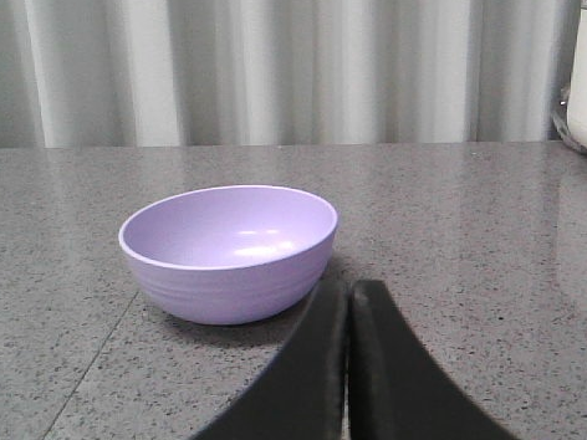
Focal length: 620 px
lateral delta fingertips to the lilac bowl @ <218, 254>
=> Left: 9 cm.
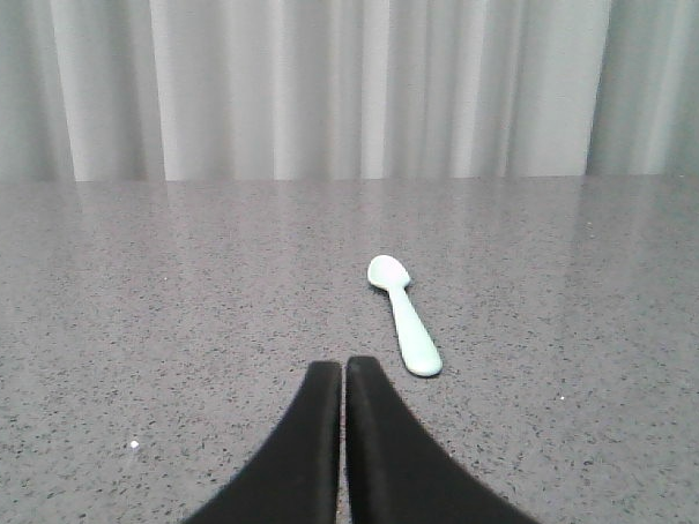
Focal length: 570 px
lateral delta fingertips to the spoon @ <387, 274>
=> Right: 4 cm.
